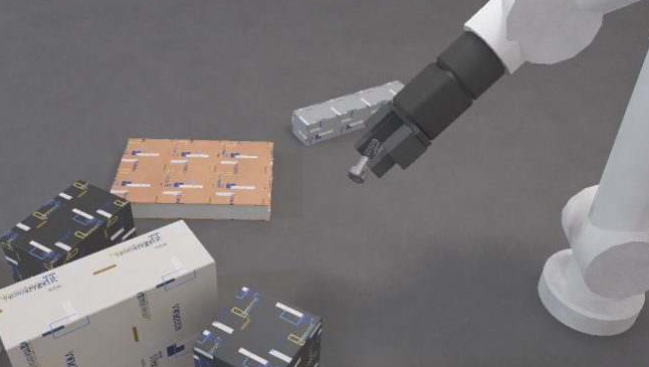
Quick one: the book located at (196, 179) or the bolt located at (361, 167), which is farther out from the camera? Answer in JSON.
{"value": "book"}

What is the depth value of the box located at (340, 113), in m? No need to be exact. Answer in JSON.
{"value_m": 1.03}

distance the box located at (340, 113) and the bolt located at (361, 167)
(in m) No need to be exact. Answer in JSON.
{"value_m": 0.37}

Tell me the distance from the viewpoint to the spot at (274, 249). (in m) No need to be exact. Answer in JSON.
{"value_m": 0.85}

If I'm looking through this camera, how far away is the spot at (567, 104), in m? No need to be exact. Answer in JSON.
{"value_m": 1.16}

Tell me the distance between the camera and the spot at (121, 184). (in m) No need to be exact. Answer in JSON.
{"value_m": 0.89}

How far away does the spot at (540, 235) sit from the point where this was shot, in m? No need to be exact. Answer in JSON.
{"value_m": 0.89}

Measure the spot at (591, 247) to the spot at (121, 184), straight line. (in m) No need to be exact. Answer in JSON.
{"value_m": 0.59}

